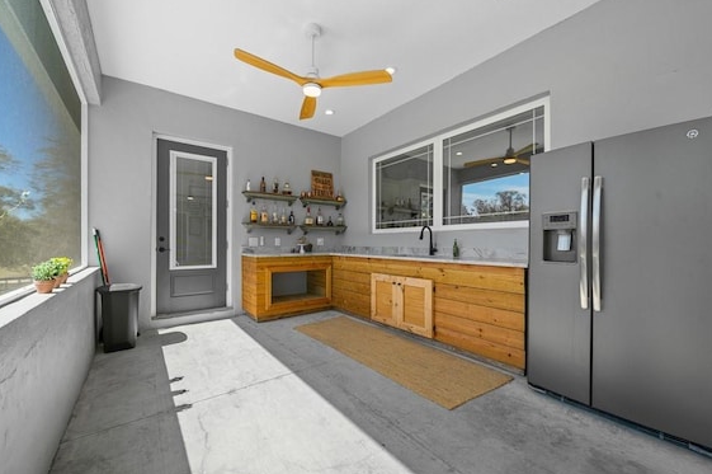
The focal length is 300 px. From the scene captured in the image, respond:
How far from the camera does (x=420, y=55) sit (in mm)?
3267

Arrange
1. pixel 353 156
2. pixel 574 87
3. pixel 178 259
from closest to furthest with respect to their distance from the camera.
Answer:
pixel 574 87 < pixel 178 259 < pixel 353 156

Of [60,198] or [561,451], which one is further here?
[60,198]

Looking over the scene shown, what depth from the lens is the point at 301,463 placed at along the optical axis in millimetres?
1491

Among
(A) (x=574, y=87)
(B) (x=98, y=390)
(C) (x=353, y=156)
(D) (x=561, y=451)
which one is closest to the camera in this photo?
(D) (x=561, y=451)

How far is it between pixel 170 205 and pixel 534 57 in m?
4.57

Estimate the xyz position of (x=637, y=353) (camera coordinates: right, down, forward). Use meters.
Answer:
(1.68, 0.70, 1.80)

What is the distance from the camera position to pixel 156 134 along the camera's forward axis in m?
3.95

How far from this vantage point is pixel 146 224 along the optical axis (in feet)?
12.4

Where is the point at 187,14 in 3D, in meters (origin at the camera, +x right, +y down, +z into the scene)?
(-1.49, -1.96, 2.66)

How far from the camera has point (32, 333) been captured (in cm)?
127

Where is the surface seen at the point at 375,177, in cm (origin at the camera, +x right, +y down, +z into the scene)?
(31, -100, 505)

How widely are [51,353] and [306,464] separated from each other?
1.46 metres

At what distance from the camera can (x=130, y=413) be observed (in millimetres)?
1897

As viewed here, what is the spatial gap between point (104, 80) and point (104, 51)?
578mm

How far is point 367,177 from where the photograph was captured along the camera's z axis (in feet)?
16.7

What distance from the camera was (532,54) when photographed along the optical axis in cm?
297

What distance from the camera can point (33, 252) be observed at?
5.73 feet

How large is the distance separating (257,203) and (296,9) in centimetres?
274

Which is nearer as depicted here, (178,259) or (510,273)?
(510,273)

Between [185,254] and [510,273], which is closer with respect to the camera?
[510,273]

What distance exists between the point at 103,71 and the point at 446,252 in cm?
463

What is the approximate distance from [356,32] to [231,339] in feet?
11.3
